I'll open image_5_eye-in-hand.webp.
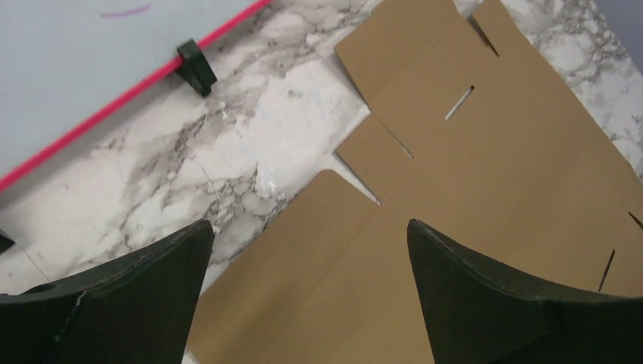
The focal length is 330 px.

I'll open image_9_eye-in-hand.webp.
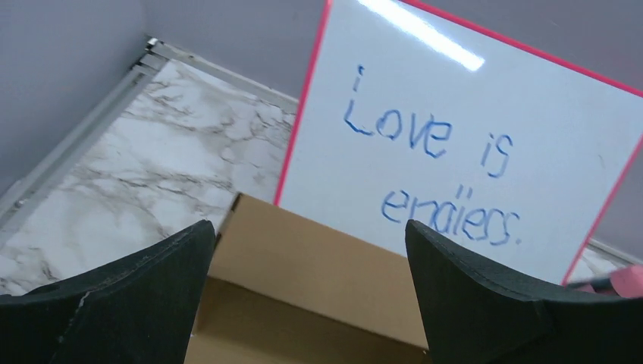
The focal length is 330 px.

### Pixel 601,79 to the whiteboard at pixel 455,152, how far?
183mm.

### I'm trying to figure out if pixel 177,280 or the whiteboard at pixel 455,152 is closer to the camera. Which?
Pixel 177,280.

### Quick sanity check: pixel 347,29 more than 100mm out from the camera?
Yes.

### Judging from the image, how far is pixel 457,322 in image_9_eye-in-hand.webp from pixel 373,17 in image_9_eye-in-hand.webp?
280mm.

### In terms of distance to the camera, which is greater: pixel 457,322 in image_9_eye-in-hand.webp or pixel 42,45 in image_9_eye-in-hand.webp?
Pixel 42,45 in image_9_eye-in-hand.webp.

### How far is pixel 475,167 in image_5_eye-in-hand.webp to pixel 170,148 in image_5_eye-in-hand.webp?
280mm.

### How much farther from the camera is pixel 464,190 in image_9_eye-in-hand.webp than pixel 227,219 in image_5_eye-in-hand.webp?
140mm.

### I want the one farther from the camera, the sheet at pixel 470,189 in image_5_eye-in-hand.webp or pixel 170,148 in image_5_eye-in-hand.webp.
The sheet at pixel 470,189 in image_5_eye-in-hand.webp.

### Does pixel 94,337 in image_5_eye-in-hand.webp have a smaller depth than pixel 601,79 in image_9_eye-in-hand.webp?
Yes.

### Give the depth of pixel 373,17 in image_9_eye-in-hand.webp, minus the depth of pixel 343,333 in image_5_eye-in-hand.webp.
51mm.

